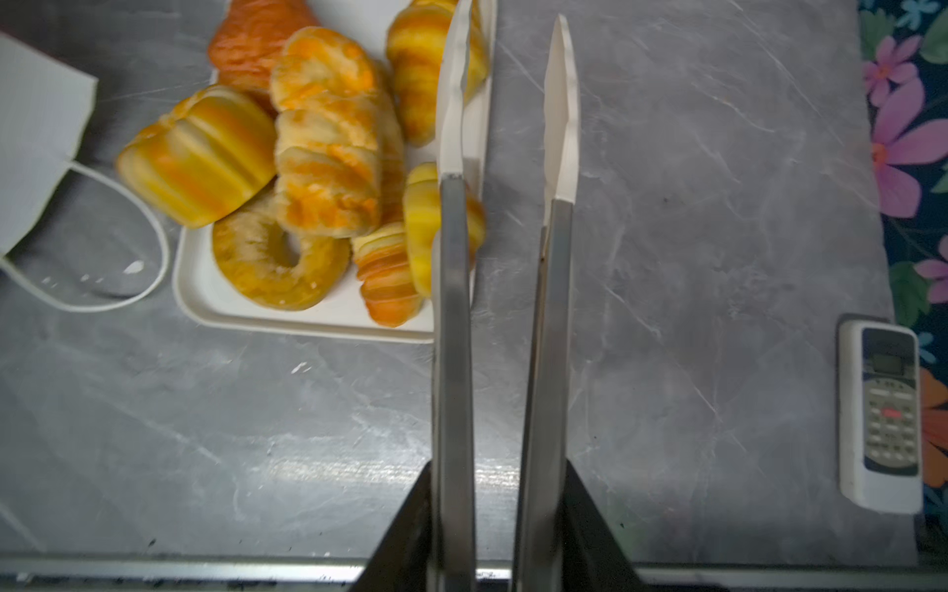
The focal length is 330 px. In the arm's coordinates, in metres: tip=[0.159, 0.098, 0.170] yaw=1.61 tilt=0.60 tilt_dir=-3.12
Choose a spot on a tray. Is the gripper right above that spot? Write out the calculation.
Tray: pixel (209, 299)
Going straight down, the gripper lands at: (492, 475)
Error right in the picture ≈ -0.216 m
Error up in the picture ≈ 0.065 m
Picture right, in the arm's axes = (cos(yaw), sin(yaw)) = (cos(1.61), sin(1.61)) = (-0.039, 0.999)
Picture up, in the arm's axes = (-sin(yaw), cos(yaw)) = (-0.999, -0.039)
Move = error right × picture right + error up × picture up = -0.216 × (-0.039, 0.999) + 0.065 × (-0.999, -0.039) = (-0.057, -0.218) m
Goal = tip + move = (0.159, 0.098) + (-0.057, -0.218) = (0.102, -0.120) m
Length of the move = √((-0.057)² + (-0.218)²) = 0.225 m
Lined up (within 0.02 m)? 0.225 ≥ 0.02, so no
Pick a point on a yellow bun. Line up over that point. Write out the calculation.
Yellow bun: pixel (281, 280)
Going straight down, the gripper lands at: (492, 475)
Error right in the picture ≈ -0.141 m
Error up in the picture ≈ 0.073 m
Picture right, in the arm's axes = (cos(yaw), sin(yaw)) = (cos(1.61), sin(1.61)) = (-0.039, 0.999)
Picture up, in the arm's axes = (-sin(yaw), cos(yaw)) = (-0.999, -0.039)
Move = error right × picture right + error up × picture up = -0.141 × (-0.039, 0.999) + 0.073 × (-0.999, -0.039) = (-0.067, -0.144) m
Goal = tip + move = (0.159, 0.098) + (-0.067, -0.144) = (0.092, -0.046) m
Length of the move = √((-0.067)² + (-0.144)²) = 0.159 m
Lined up before moving (within 0.02 m)? 0.159 ≥ 0.02, so no
